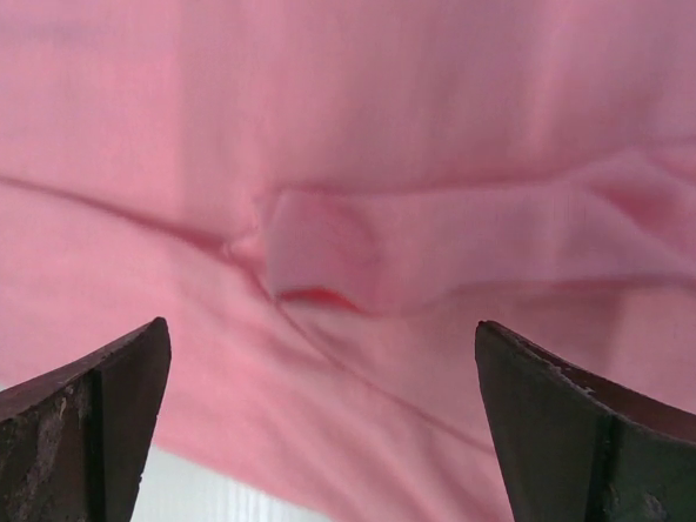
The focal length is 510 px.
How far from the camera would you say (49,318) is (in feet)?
0.79

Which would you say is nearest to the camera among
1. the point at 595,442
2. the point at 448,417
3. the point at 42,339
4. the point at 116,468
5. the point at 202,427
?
the point at 595,442

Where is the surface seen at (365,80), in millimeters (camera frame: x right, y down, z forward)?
(5, -57, 162)

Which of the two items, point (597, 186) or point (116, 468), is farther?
point (597, 186)

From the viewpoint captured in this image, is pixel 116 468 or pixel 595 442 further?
pixel 116 468

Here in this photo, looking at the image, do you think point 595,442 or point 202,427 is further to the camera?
point 202,427

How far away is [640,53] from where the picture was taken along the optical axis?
5.28 inches

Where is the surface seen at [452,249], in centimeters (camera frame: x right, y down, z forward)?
(3.3, -0.4, 16.3)

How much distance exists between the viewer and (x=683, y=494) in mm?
63

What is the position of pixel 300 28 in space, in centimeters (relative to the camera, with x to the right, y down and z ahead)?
(-1.6, -7.6, 16.6)

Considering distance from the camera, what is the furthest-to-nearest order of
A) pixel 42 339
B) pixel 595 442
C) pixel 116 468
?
pixel 42 339, pixel 116 468, pixel 595 442

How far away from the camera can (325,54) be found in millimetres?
165

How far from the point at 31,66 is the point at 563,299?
0.23 metres

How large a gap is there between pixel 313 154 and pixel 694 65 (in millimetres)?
110

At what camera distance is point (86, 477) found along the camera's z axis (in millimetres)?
96

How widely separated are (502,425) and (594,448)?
0.04 meters

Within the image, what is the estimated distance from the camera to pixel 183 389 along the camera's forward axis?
21.9 cm

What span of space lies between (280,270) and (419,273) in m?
0.05

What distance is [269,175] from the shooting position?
7.14 inches

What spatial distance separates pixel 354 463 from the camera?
0.20 metres

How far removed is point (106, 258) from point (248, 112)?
0.315ft

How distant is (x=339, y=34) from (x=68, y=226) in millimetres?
148

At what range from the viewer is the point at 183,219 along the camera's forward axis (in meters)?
0.20
